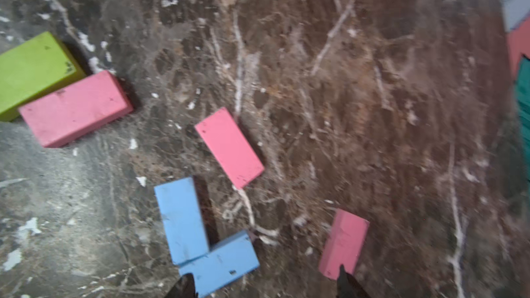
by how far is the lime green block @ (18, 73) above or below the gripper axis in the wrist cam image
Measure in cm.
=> up 6.8
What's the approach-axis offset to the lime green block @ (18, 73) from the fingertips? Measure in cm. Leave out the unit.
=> 9.1
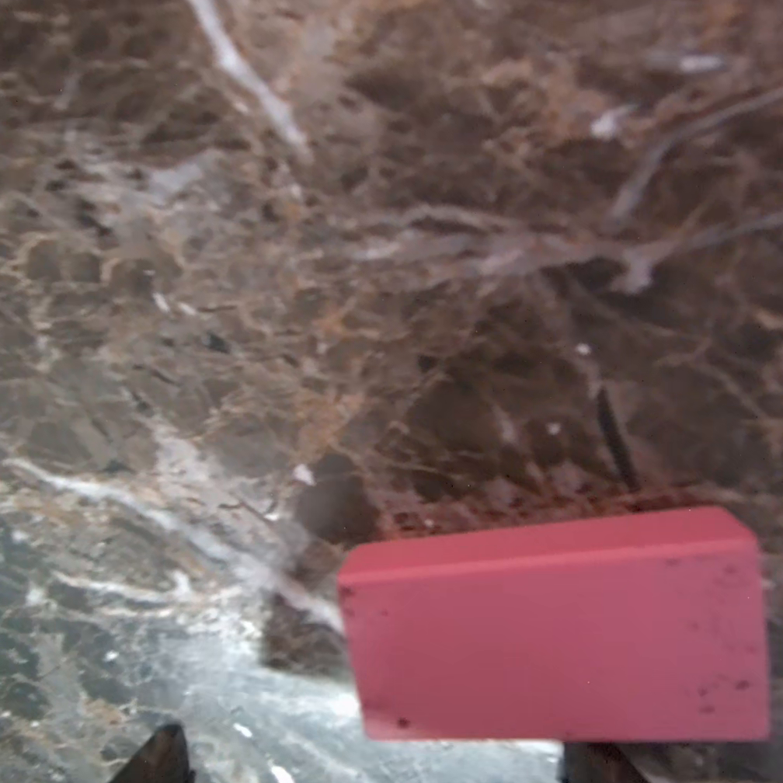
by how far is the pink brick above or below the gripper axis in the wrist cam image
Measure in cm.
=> up 3.2
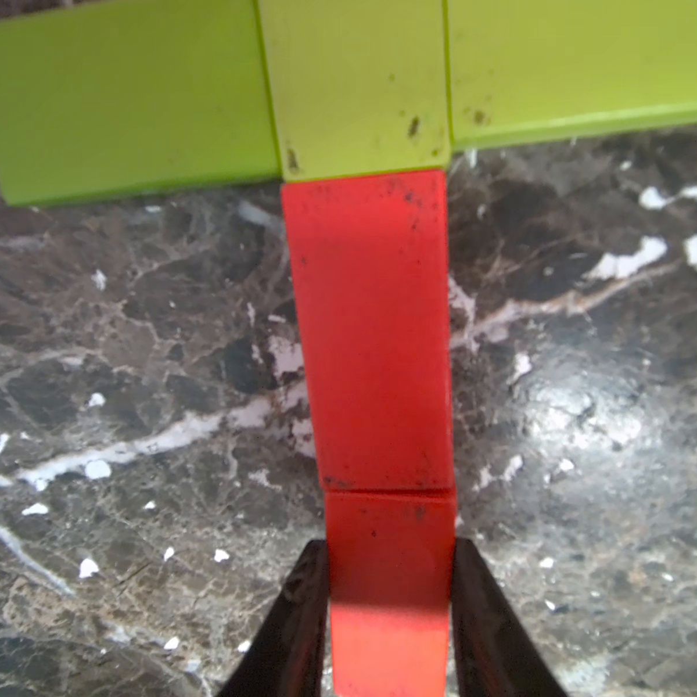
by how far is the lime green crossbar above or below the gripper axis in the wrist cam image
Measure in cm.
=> up 9.4
